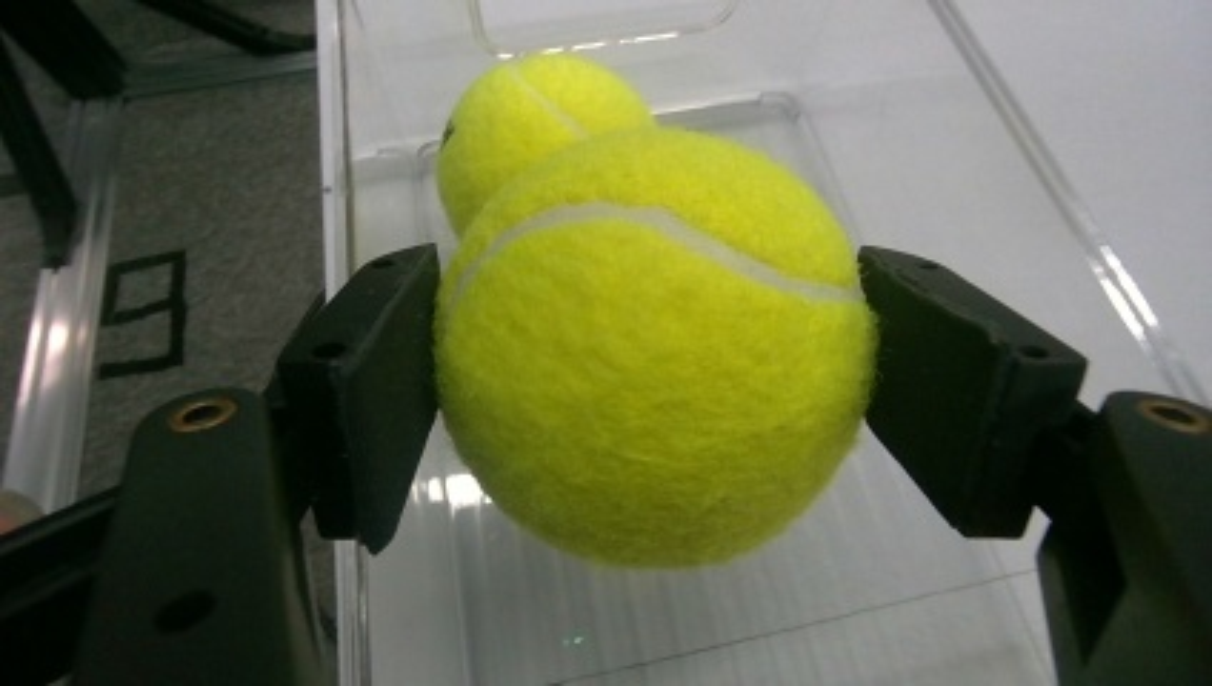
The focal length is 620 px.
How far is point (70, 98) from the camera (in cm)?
112.2
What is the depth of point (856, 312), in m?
0.091
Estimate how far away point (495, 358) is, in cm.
8.8
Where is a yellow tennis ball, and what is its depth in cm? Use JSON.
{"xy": [653, 332], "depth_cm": 8.0}
